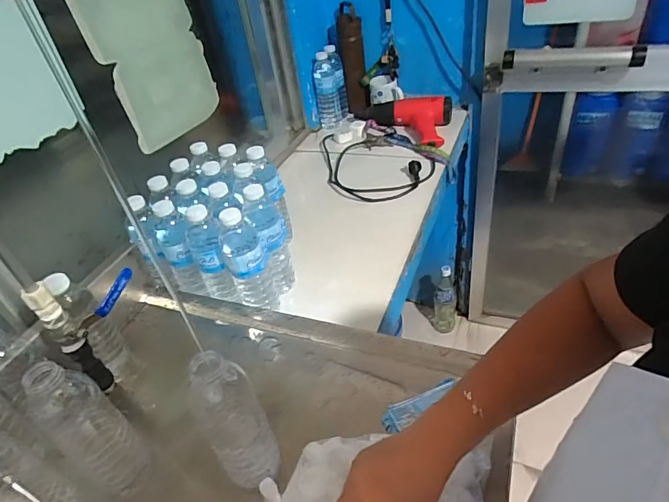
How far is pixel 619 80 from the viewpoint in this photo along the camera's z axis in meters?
1.039

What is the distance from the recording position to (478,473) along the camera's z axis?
460 millimetres

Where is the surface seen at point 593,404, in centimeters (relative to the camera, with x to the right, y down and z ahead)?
(17.6, 10.4, 30.0)

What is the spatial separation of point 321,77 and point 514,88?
19.37 inches

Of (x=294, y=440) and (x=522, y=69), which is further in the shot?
(x=522, y=69)

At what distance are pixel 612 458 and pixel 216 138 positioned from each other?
119.5 cm

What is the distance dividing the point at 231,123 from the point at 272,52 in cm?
22.3

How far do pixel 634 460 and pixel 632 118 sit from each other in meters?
2.102

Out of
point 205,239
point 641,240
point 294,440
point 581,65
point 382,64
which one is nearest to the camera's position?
point 641,240

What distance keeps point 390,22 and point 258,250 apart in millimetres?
818

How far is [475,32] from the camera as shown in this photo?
1.146 meters

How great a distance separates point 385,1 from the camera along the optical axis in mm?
1121

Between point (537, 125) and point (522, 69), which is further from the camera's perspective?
point (537, 125)

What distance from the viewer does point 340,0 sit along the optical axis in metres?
1.186

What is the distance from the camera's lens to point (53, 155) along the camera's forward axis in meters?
0.867

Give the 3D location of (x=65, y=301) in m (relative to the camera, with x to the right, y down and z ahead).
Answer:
(-0.340, 0.063, 0.560)

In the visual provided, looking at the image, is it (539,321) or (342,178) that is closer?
(539,321)

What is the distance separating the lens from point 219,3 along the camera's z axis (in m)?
1.131

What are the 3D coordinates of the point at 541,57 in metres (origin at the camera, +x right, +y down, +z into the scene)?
(0.481, -0.450, 1.030)

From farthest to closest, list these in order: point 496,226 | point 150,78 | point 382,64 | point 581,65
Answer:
1. point 496,226
2. point 382,64
3. point 581,65
4. point 150,78

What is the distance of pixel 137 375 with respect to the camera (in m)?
0.634

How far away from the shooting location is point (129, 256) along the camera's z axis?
2.352ft

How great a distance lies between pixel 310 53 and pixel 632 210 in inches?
66.05
